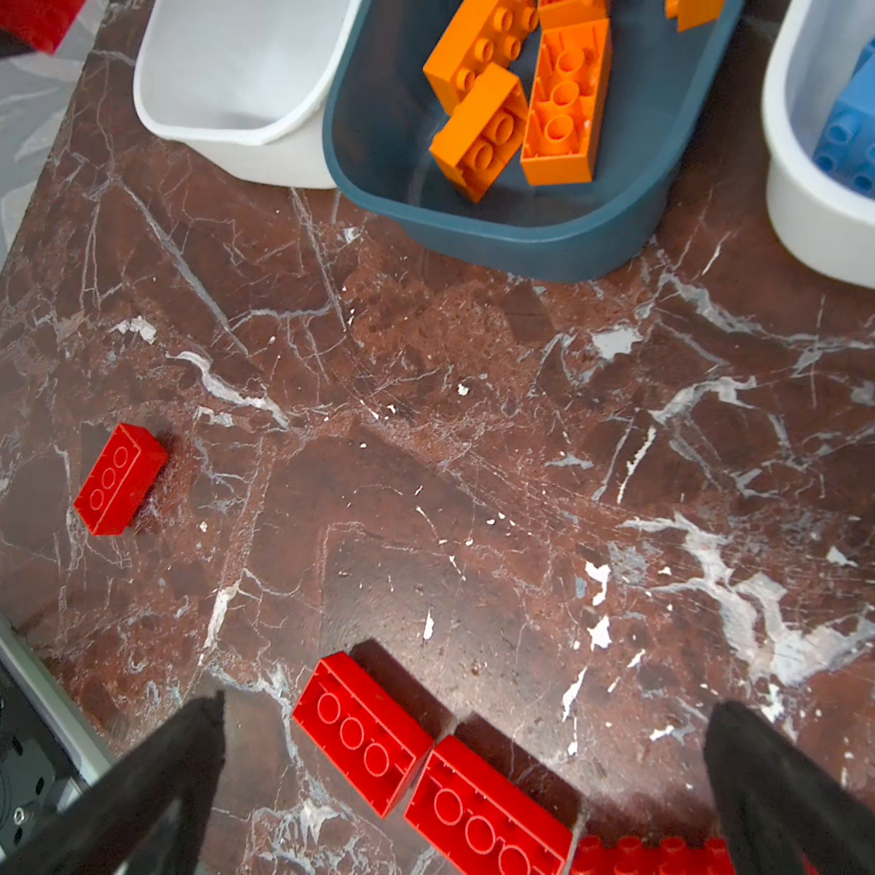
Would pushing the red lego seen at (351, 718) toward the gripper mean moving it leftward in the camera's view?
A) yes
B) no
B) no
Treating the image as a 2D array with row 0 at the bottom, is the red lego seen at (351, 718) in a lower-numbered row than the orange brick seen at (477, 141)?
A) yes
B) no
A) yes
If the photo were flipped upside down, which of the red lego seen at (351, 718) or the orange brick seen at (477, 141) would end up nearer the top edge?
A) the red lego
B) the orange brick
A) the red lego
